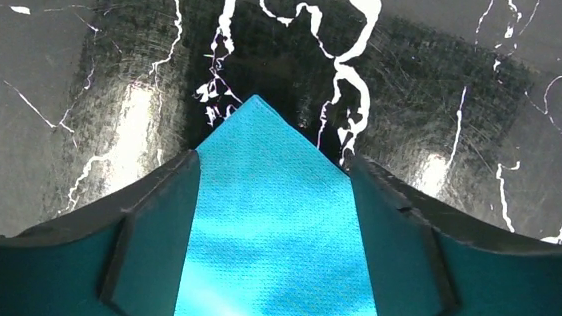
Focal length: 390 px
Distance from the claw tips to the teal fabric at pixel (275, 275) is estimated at 2.0 inches.
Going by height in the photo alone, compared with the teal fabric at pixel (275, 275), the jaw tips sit higher.
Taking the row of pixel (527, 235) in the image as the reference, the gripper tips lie above it.
